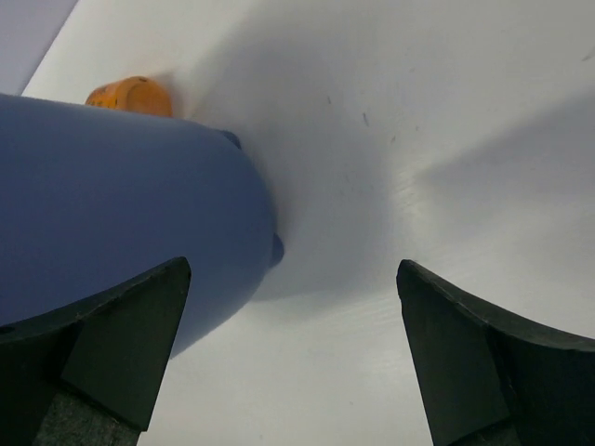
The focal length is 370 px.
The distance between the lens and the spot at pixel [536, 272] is 0.250m.
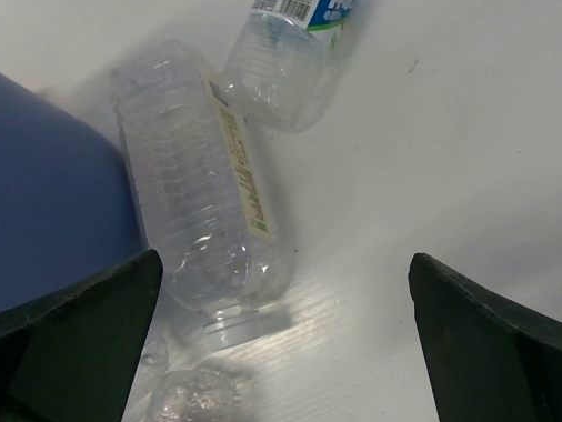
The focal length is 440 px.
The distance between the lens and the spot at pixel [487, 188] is 0.314m.
